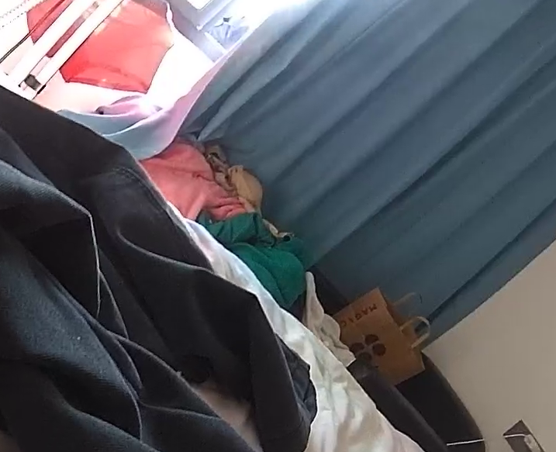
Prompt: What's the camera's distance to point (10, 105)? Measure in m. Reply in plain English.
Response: Looking through the camera, point (10, 105) is about 0.50 meters away.

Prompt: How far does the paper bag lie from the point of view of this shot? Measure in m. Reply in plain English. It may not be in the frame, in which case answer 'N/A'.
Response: The depth of the paper bag is 1.96 meters.

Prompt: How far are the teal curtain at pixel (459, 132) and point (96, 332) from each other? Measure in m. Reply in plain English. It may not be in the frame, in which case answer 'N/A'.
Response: Straight-line distance, the teal curtain at pixel (459, 132) to point (96, 332): 1.90 meters.

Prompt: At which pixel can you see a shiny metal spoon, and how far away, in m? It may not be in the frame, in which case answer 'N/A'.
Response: N/A

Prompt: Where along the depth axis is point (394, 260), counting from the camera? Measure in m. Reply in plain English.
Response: Relative to the camera, point (394, 260) sits at a depth of 2.19 meters.

